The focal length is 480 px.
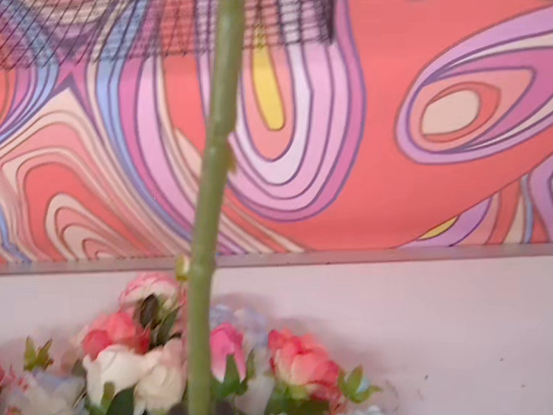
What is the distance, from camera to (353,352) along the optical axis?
0.573m

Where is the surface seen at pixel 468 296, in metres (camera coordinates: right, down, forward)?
(0.215, 0.093, 0.623)

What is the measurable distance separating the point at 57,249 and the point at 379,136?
478 millimetres

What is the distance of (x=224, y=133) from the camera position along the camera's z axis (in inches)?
3.11

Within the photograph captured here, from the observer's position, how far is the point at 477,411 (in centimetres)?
53.0

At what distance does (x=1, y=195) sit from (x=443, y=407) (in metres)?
0.587

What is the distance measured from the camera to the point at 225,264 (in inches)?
26.92

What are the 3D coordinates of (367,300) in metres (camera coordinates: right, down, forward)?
(0.102, 0.101, 0.621)

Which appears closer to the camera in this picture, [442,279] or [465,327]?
[465,327]

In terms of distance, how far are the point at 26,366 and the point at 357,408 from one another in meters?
0.342

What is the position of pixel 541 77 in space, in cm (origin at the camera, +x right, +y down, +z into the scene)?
(26.8, -13.1, 54.6)

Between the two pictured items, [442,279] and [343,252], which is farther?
[343,252]

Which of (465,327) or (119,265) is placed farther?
(119,265)

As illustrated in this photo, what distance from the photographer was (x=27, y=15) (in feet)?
1.543

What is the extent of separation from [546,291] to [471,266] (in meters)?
0.077

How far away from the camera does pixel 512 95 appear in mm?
559

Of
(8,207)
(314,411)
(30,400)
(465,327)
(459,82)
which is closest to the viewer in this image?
(30,400)

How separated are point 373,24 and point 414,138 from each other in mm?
146

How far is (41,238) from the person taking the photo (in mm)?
674

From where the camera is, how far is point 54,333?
0.597 metres

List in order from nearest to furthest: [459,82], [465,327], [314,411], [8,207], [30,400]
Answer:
1. [30,400]
2. [314,411]
3. [459,82]
4. [465,327]
5. [8,207]

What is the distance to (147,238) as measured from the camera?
0.680 meters

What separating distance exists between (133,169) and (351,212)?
29.0 centimetres
